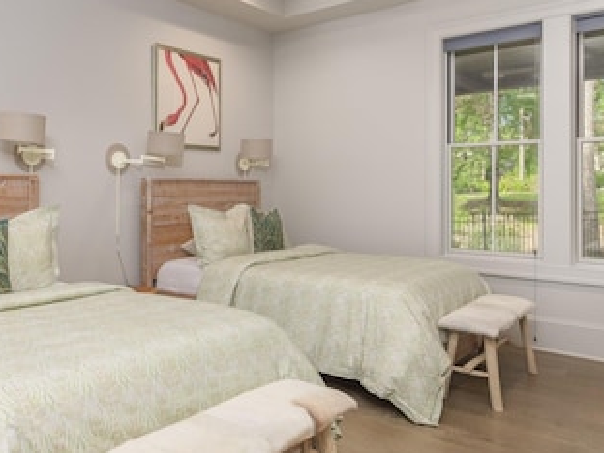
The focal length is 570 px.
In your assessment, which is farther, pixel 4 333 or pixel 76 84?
pixel 76 84

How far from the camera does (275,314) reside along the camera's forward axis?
347 centimetres

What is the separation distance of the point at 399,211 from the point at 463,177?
0.55 metres

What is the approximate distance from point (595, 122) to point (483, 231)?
1048 mm

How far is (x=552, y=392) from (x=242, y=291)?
5.90 feet

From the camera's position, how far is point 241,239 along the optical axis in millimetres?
4115

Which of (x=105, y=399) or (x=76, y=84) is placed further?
(x=76, y=84)

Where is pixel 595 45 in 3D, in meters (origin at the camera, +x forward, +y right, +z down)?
(4.36, 1.94, -1.25)

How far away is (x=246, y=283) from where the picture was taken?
3.57 metres

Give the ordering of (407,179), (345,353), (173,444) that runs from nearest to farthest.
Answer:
(173,444) → (345,353) → (407,179)

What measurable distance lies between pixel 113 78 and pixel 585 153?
3305mm

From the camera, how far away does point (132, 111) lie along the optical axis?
4.00 m

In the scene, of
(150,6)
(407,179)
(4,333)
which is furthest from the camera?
(407,179)

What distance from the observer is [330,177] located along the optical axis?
5.28m

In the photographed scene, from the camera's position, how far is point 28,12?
10.7 ft

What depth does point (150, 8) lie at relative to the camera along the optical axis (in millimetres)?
4116

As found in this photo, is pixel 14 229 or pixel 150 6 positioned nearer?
pixel 14 229

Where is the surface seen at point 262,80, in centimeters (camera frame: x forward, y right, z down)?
(539, -39, -138)

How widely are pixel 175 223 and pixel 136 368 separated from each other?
2641 millimetres

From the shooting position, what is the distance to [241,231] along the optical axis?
4146 millimetres

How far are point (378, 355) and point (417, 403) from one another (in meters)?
0.28

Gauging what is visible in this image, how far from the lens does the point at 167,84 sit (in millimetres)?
4280

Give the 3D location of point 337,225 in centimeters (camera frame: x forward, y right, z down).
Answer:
(528, 28, -2)
